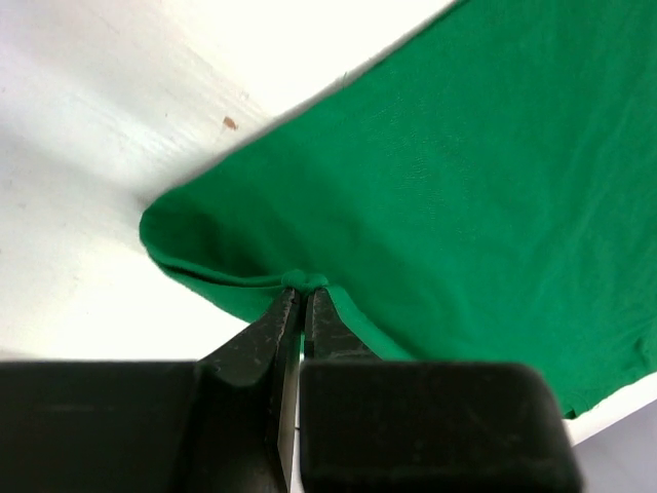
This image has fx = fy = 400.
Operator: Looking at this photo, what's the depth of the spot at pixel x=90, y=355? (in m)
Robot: 0.249 metres
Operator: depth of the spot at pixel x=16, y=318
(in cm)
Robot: 21.6 centimetres
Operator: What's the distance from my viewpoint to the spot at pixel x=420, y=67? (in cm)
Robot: 18.4 centimetres
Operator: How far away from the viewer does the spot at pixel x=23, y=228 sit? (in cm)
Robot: 18.4 centimetres
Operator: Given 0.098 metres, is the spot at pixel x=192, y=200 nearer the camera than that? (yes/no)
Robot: no
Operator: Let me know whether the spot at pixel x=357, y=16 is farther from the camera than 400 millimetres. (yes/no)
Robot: no
